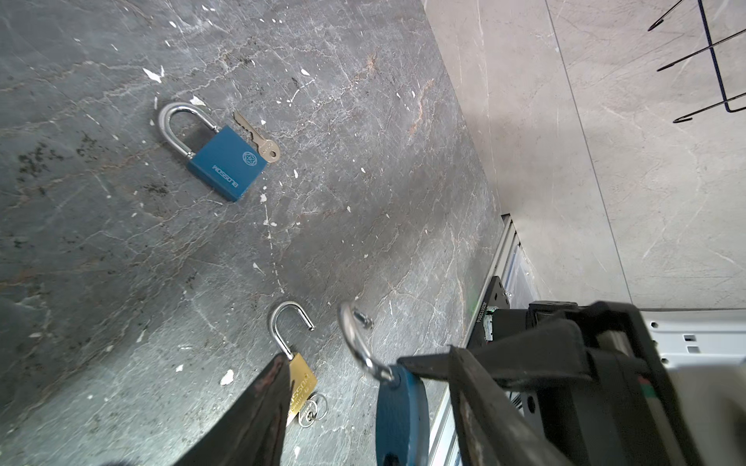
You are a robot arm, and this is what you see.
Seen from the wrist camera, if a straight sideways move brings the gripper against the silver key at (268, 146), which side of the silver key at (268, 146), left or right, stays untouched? left
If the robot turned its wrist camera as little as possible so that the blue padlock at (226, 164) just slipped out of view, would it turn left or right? right
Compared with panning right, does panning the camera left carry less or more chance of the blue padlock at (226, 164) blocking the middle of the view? more
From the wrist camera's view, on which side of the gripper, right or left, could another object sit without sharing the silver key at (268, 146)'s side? right
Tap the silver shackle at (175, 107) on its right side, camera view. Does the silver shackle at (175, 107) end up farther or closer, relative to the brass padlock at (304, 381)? farther
